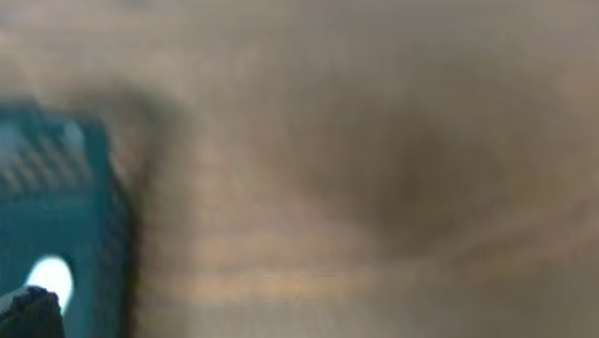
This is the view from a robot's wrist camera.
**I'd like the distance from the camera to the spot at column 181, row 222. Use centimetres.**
37.3 cm

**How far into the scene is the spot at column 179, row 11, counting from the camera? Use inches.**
17.5 in

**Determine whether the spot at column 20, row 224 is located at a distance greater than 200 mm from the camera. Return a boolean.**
True

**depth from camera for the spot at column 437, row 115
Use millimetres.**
389 mm

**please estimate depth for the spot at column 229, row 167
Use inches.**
15.2 in

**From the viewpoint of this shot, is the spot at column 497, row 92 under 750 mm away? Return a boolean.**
True

